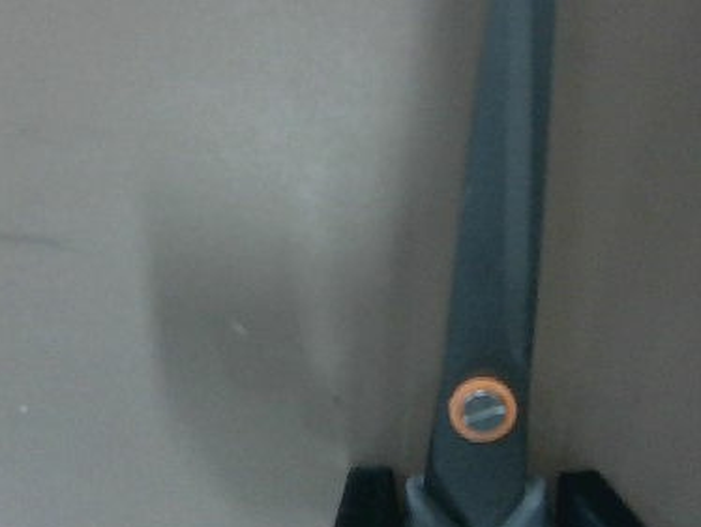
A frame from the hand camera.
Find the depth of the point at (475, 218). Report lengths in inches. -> 5.2 inches
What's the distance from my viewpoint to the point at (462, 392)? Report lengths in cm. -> 13.8 centimetres
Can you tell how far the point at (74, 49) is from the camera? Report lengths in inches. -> 5.3 inches
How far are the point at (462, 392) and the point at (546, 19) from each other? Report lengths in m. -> 0.059 metres
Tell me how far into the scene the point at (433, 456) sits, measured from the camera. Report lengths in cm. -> 14.2 centimetres
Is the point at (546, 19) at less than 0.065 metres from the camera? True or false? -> False
